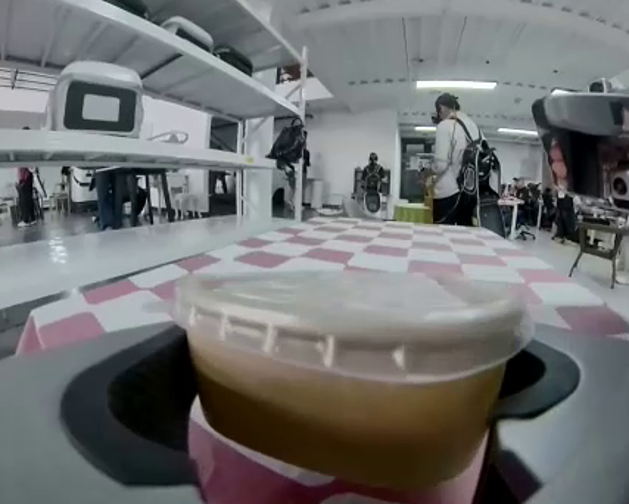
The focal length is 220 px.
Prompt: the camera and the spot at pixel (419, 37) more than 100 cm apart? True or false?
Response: true

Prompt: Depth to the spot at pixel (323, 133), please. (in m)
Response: 5.616 m.

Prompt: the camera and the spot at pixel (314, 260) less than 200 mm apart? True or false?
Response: false

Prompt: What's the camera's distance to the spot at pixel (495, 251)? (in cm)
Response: Approximately 40.6 cm.

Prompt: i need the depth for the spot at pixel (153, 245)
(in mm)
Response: Roughly 961 mm.

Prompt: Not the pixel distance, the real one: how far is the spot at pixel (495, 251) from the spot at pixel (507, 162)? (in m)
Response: Best guess: 7.918 m.

